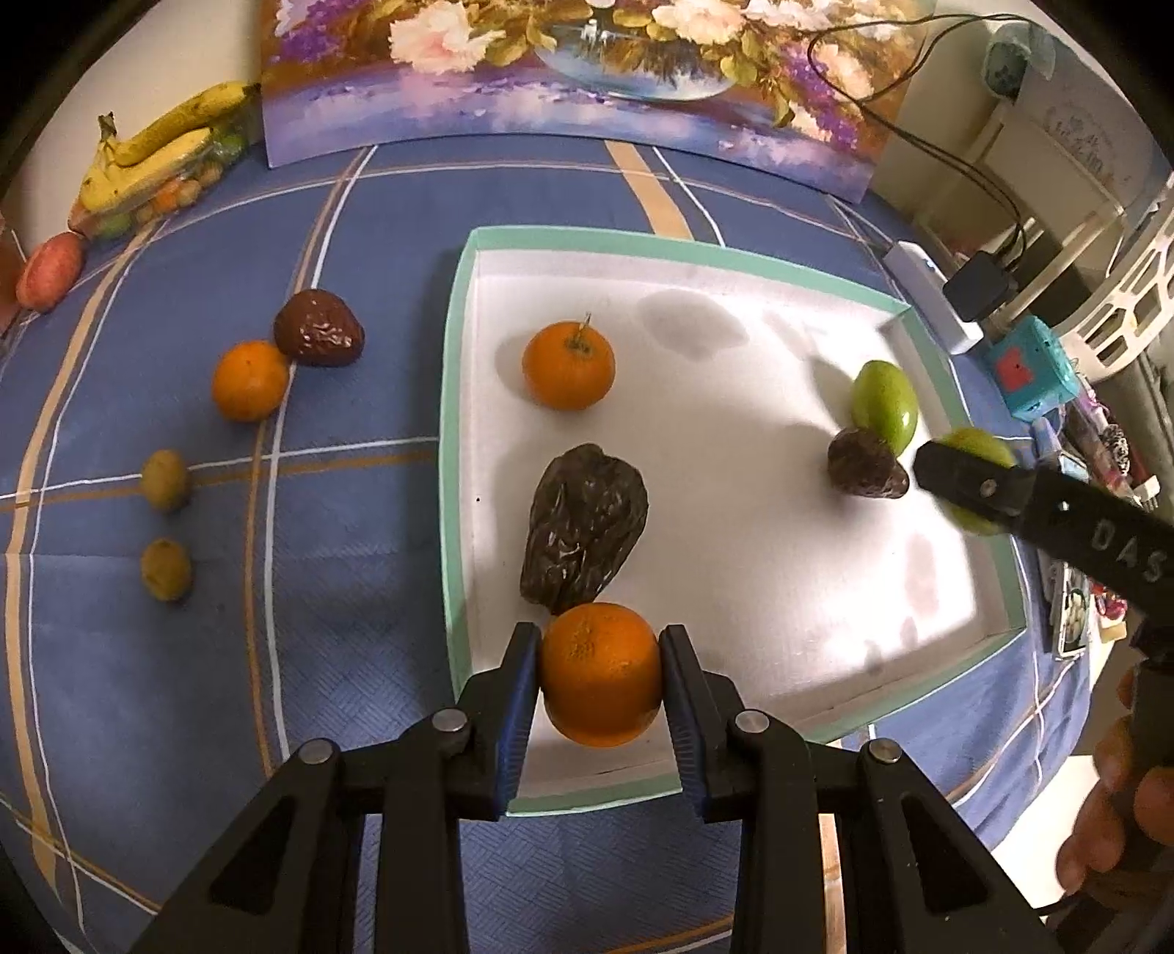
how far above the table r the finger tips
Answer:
0.023 m
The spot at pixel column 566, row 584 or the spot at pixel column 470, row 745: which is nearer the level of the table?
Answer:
the spot at pixel column 566, row 584
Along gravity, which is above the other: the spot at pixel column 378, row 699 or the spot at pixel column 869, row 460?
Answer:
the spot at pixel column 869, row 460
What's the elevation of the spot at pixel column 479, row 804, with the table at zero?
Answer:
0.079 m
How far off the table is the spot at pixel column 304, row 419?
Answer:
0.000 m
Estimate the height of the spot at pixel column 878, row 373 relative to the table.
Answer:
0.031 m
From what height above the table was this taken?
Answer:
0.156 m
